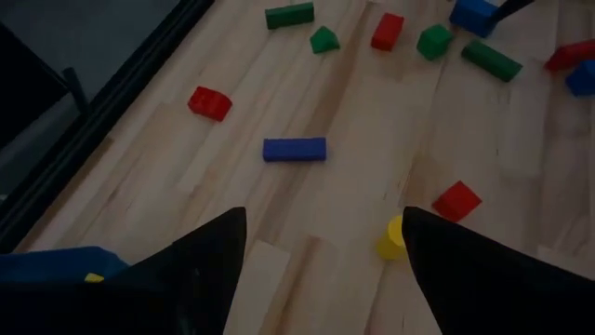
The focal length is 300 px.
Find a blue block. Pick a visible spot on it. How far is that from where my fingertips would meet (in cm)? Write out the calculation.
Where the fingertips would meet: pixel (327, 222), depth ≈ 11.0 cm
Blue block: pixel (282, 149), depth ≈ 35.9 cm
Ahead = object depth - fingertip depth = 35.9 - 11.0 = 24.9 cm
Right of the fingertips ≈ -3.1 cm
Down from the fingertips ≈ -4.4 cm
Total distance = √(ahead² + right² + down²) = √(24.9² + (-3.1)² + (-4.4)²) = 25.5 cm
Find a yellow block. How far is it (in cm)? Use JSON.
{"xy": [391, 242], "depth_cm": 26.5}
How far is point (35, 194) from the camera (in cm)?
35.0
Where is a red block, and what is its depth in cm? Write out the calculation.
Location: (389, 27)
Edges: (376, 27), (398, 36)
Apparent size = √((398 - 376)² + (36 - 27)²) = 24 px
Physical size ≈ 3.4 cm
Distance from the camera = focal length · physical size / apparent size = 300 · 3.4 / 24 = 42.5 cm
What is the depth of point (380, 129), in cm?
38.1
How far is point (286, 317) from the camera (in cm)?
29.2
